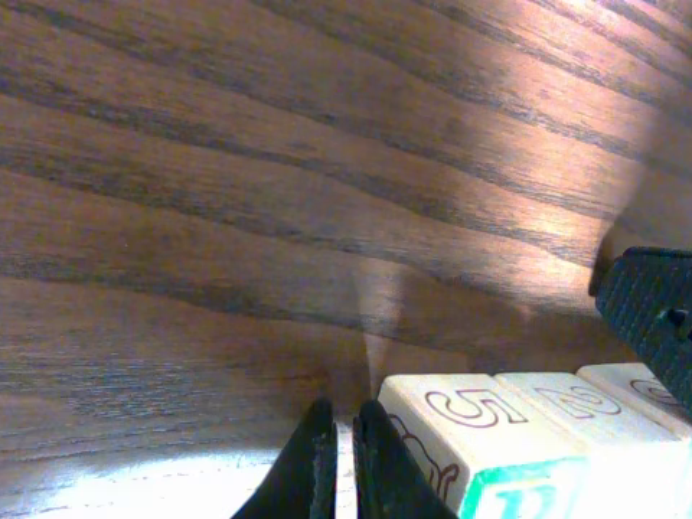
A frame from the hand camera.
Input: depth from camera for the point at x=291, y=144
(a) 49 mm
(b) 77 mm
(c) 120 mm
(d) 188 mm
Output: (b) 77 mm
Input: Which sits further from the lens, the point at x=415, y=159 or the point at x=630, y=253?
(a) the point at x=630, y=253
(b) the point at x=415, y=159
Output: (a) the point at x=630, y=253
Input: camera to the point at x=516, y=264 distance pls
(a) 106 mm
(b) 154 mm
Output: (a) 106 mm
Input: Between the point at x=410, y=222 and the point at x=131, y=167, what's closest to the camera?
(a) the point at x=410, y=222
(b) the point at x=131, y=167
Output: (b) the point at x=131, y=167
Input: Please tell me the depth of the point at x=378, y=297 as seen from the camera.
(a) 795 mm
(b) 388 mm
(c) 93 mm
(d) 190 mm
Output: (c) 93 mm
